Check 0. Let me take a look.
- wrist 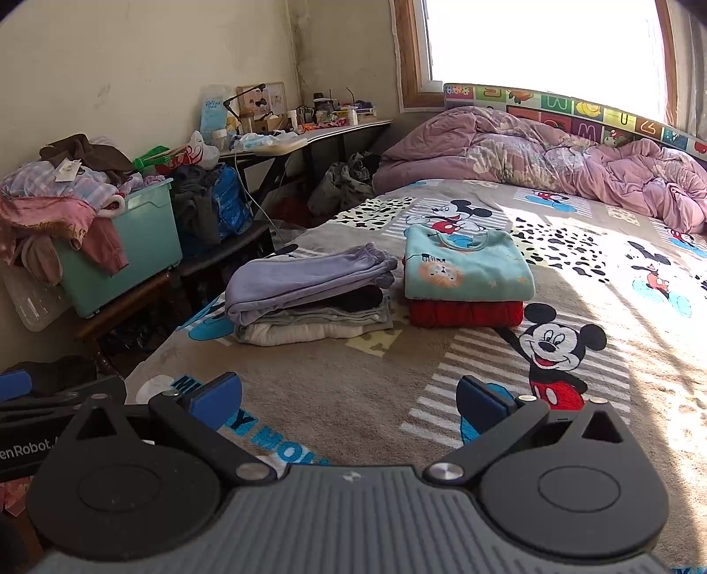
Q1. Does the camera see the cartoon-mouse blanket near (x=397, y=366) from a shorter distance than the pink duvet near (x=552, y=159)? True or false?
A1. true

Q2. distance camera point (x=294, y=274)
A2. 56.1 centimeters

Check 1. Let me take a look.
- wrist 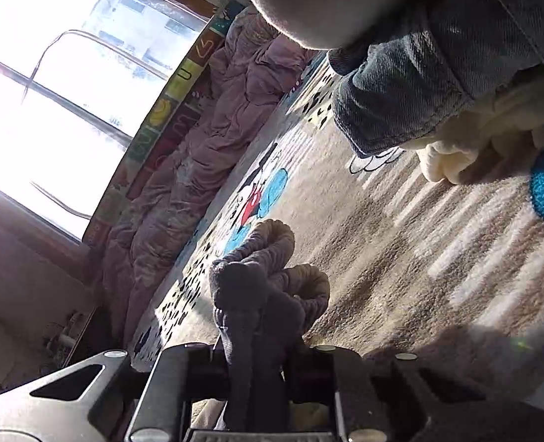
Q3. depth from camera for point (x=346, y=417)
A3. 6.1 centimeters

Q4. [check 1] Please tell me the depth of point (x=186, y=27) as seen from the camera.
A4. 148.7 centimeters

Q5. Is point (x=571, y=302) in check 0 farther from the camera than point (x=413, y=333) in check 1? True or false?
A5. true

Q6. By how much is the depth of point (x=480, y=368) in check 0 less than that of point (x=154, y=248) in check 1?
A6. 93.8 centimeters

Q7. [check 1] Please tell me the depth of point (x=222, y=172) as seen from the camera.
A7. 127.8 centimeters

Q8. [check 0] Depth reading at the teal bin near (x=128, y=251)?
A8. 86.6 centimeters

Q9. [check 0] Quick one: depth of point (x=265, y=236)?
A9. 132.9 centimeters

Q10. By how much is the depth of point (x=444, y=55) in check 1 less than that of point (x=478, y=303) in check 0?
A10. 38.0 centimeters

